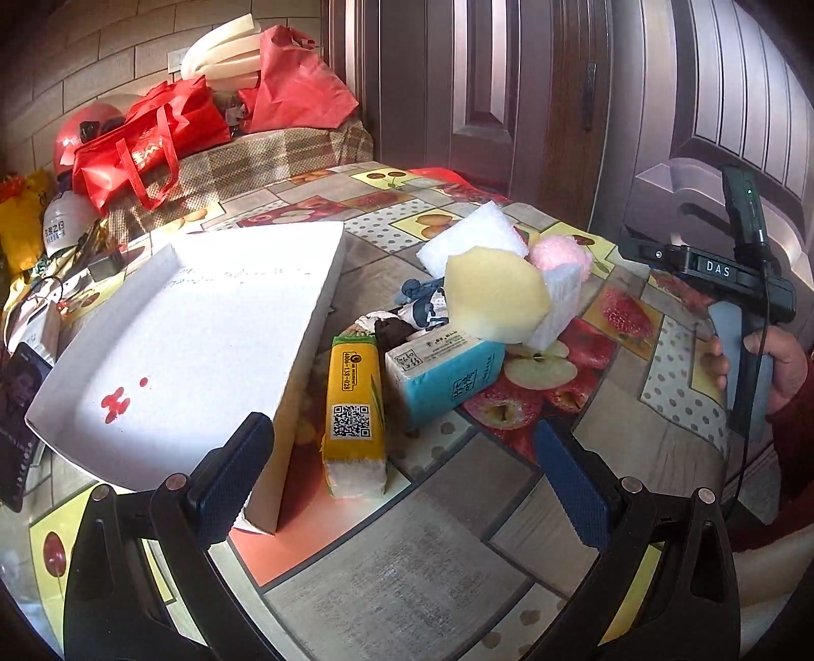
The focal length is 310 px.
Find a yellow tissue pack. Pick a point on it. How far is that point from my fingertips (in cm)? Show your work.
Where the fingertips would meet: at (402, 414), depth: about 13.1 cm
Yellow tissue pack: at (354, 457), depth: about 11.6 cm
Ahead = object depth - fingertip depth = 11.6 - 13.1 = -1.5 cm
Right of the fingertips: about -1.9 cm
Down from the fingertips: about 1.5 cm
Total distance = sqrt(ahead^2 + right^2 + down^2) = sqrt((-1.5)^2 + (-1.9)^2 + 1.5^2) = 2.8 cm
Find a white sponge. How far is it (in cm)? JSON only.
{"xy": [487, 228], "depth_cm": 21.8}
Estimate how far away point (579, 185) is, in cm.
47.8
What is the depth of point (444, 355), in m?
0.16
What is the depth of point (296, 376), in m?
0.17
